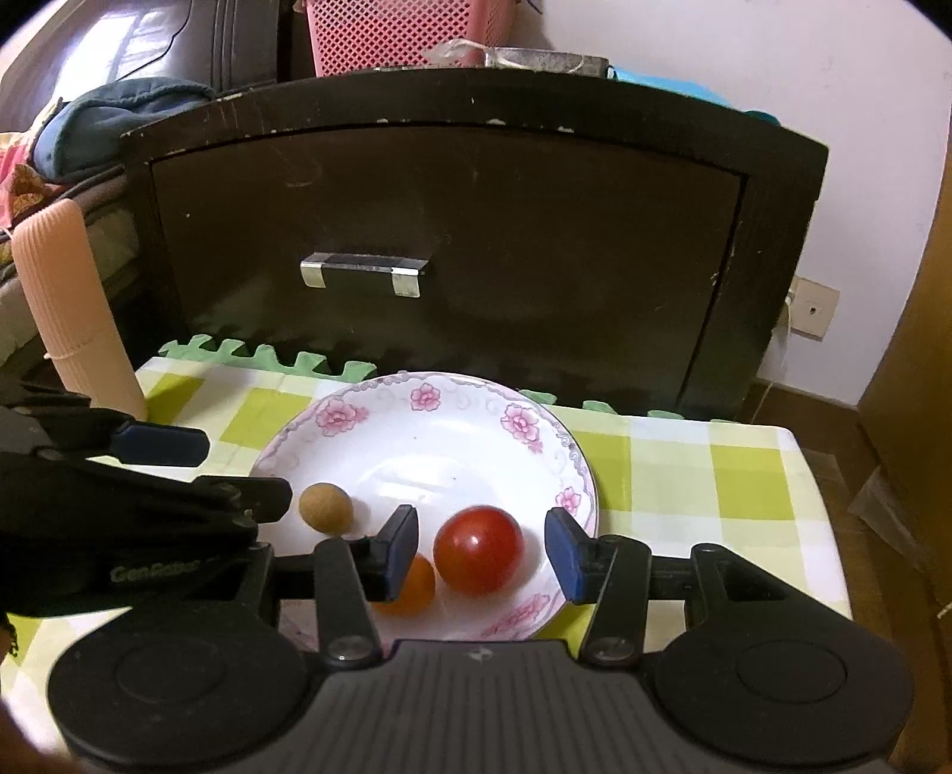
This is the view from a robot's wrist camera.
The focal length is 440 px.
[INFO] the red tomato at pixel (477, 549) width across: 0.041 meters.
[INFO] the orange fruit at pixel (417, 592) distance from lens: 0.177 meters.
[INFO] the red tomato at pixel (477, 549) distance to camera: 0.180 meters.
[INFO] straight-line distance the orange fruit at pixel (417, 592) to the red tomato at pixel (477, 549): 0.032 meters.
